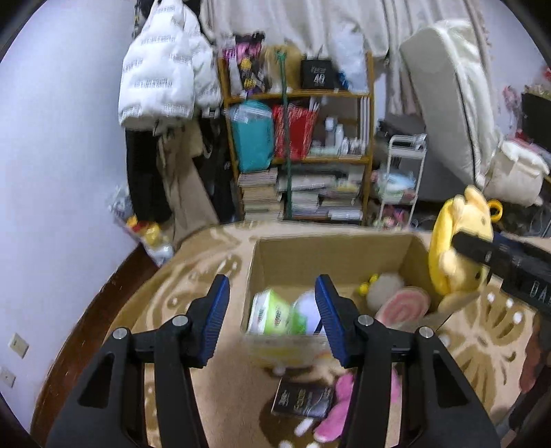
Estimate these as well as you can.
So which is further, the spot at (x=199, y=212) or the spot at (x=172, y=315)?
the spot at (x=199, y=212)
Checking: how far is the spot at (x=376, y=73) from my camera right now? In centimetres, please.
~87.8cm
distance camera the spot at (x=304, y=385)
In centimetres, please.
~19.9cm
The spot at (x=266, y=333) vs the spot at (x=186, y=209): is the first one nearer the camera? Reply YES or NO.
YES
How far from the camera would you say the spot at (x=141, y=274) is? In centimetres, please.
~104.6cm
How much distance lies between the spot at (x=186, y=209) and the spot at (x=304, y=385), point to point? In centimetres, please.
~99.3cm
